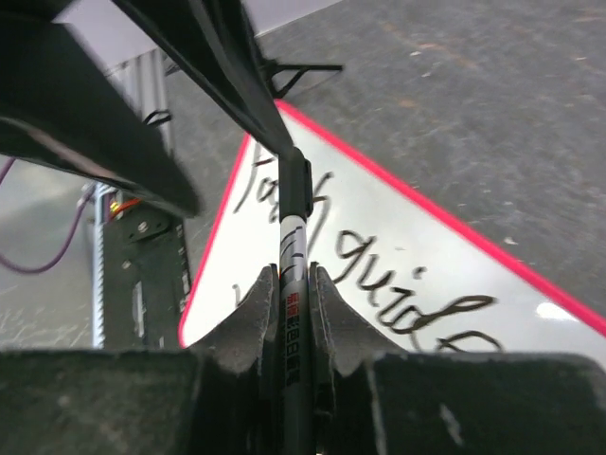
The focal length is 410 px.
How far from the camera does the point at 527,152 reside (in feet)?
1.539

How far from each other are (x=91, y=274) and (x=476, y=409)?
589 mm

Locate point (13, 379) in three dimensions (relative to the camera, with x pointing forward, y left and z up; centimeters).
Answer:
(3.3, 2.4, -1.3)

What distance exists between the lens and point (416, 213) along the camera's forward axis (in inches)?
9.54

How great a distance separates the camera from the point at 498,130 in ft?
1.617

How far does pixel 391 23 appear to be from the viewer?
2.077ft

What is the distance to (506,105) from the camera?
1.665 feet

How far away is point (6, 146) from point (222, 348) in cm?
7.8

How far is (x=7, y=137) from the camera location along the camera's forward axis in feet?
0.326

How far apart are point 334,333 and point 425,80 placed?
55.0cm

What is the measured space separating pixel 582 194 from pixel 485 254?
295 millimetres

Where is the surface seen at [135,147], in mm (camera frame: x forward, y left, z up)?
(132, 54, 26)

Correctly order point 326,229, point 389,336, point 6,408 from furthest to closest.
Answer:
1. point 326,229
2. point 389,336
3. point 6,408

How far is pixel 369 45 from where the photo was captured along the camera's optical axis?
0.622m

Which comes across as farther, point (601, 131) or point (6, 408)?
point (601, 131)

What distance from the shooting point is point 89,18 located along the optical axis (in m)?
0.692

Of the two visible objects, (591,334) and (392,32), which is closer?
(591,334)
